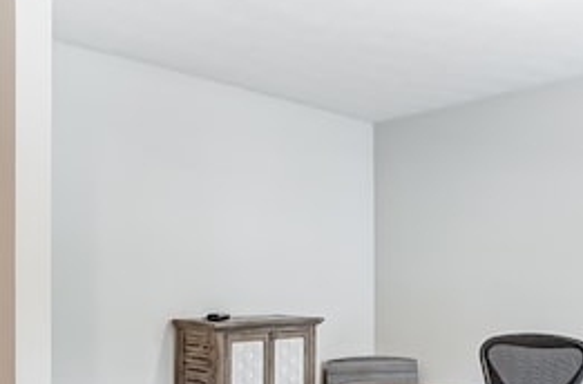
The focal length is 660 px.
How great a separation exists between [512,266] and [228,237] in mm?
1719

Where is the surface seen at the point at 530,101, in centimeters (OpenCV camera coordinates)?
(139, -50, 412)

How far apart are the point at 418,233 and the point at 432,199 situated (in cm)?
24

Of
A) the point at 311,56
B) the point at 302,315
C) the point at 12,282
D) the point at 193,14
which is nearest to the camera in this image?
the point at 12,282

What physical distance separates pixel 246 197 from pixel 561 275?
1.87m

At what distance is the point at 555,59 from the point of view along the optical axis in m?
3.62

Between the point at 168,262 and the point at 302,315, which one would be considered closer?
the point at 168,262

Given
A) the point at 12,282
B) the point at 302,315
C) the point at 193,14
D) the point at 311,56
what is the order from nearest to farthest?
the point at 12,282 < the point at 193,14 < the point at 311,56 < the point at 302,315

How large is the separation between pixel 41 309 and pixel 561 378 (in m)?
2.35

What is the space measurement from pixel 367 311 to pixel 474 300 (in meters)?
0.79

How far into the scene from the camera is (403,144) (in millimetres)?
4717

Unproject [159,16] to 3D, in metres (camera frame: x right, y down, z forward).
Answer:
(-0.58, -0.74, 2.97)

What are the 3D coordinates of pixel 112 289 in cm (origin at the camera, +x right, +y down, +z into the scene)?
(-91, 50, 327)

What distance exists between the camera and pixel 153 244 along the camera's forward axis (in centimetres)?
347

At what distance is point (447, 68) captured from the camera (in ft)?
12.2

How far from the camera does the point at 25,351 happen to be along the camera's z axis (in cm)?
199

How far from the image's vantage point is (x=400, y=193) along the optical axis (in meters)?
4.67

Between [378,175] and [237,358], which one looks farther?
[378,175]

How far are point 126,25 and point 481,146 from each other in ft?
7.68

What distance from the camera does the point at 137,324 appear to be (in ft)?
11.0

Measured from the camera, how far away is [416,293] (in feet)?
14.7

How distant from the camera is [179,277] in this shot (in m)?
3.57

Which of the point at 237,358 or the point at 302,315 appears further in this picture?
the point at 302,315
